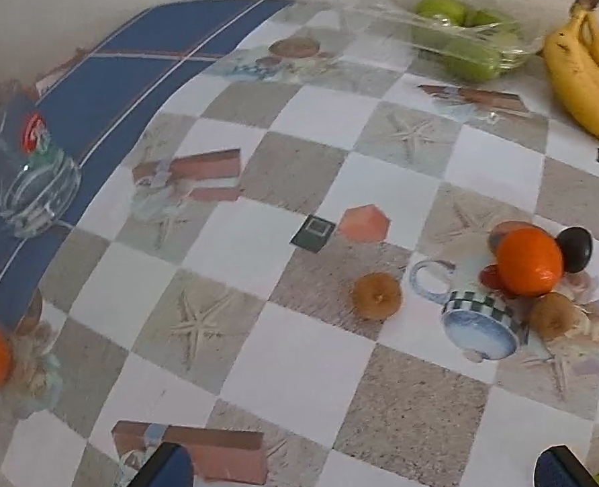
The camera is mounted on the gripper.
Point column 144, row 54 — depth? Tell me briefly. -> 45.2 centimeters or so.
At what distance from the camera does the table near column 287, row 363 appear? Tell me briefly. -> The table near column 287, row 363 sits about 21.4 centimeters away.
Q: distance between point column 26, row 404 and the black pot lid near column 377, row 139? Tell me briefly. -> I can't see the black pot lid here.
